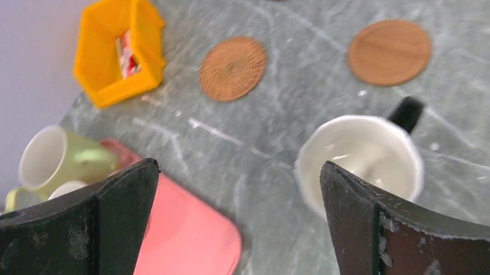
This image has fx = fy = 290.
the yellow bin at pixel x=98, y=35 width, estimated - 17.3 centimetres
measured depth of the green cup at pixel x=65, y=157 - 34.0 centimetres
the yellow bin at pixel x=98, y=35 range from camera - 50.1 centimetres
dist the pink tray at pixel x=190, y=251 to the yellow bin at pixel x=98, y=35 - 40.3 centimetres
